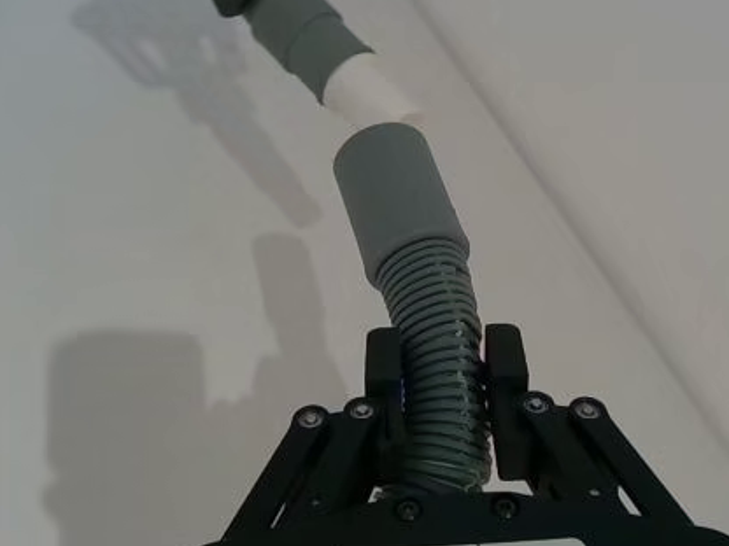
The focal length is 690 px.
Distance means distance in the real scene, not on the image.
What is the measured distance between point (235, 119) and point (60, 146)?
89 mm

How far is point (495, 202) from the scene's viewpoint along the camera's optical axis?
1.477 ft

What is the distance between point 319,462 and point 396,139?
0.088 metres

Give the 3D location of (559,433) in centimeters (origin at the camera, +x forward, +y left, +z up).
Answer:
(14.1, -4.1, -3.4)

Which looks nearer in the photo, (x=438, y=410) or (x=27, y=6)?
(x=438, y=410)

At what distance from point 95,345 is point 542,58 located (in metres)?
0.394

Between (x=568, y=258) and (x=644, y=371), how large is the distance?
3.48 inches

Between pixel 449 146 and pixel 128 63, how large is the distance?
0.680 feet

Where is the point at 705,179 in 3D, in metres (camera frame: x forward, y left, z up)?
(0.438, -0.225, 0.062)

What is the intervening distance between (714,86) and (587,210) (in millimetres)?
121

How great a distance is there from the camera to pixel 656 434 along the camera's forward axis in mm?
400

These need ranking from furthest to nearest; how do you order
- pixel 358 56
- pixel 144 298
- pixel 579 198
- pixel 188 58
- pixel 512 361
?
1. pixel 579 198
2. pixel 188 58
3. pixel 144 298
4. pixel 358 56
5. pixel 512 361

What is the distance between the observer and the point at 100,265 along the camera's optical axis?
11.19 inches

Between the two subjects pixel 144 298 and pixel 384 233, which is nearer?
pixel 384 233

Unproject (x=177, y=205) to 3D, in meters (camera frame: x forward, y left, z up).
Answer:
(0.316, 0.083, 0.030)

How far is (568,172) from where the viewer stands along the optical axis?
51.2cm

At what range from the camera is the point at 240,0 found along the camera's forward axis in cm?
22.2

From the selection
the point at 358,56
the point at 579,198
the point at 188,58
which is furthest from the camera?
the point at 579,198

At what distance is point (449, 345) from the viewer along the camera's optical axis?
163 mm

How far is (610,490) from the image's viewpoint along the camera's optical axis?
126 mm

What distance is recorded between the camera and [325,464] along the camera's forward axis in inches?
5.49

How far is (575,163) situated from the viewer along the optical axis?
0.510 m

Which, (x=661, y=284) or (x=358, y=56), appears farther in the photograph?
(x=661, y=284)
